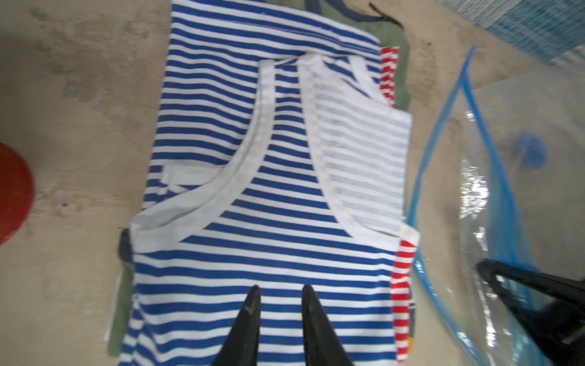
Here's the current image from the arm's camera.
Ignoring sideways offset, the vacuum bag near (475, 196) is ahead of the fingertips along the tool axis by 17.3 cm.
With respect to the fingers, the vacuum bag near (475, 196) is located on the right.
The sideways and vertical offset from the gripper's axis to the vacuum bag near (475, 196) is 26.1 cm right and 5.7 cm down.
